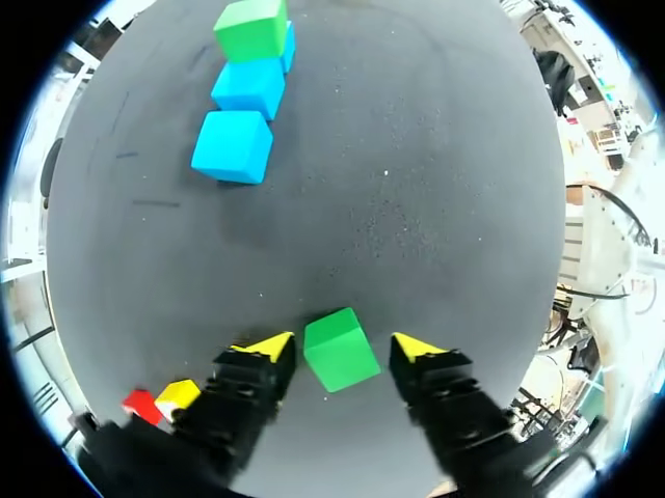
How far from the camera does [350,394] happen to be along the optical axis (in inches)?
5.11

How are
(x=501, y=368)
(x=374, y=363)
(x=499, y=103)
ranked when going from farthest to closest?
1. (x=501, y=368)
2. (x=499, y=103)
3. (x=374, y=363)

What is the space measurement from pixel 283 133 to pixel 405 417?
225 mm

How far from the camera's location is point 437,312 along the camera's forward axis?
0.426 ft

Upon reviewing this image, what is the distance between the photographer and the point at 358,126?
0.112 m

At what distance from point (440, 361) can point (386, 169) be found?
0.334 feet

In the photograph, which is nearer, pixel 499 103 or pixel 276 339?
pixel 276 339

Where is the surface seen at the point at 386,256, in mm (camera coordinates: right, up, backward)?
(25, -2, -122)

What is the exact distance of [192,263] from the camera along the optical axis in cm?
11.0

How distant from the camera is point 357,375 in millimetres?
96

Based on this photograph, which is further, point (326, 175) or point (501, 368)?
point (501, 368)

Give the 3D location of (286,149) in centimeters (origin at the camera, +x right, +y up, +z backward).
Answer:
(-3.1, 5.8, -11.0)

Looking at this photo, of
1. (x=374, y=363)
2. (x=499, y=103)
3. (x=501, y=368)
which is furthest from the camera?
(x=501, y=368)

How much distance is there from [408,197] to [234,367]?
12.1 cm

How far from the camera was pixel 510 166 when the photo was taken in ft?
0.416

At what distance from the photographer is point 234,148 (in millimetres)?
79

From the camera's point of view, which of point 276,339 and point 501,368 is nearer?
point 276,339

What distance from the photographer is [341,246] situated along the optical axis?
0.118 metres

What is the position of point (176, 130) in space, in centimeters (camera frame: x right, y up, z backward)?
(-11.3, 8.4, -9.8)

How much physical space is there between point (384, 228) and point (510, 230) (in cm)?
10.7

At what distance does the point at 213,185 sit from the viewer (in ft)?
0.351

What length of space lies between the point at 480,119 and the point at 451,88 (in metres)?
0.033
